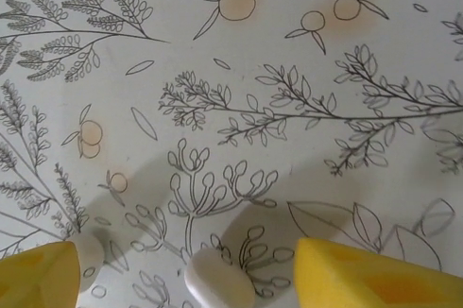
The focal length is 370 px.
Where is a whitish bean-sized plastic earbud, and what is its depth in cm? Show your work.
Location: (217, 288)
Edges: (198, 302), (252, 283)
Apparent span = √((252 - 198)² + (302 - 283)²) = 57 px
Actual span ≈ 1.6 cm
Depth = focal length × actual span / apparent span = 370 × 1.6 / 57 = 10.4 cm
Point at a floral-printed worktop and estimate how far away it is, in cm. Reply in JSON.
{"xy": [256, 80], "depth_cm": 10.9}
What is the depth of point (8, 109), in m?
0.147
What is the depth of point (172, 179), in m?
0.120
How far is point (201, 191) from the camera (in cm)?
11.6
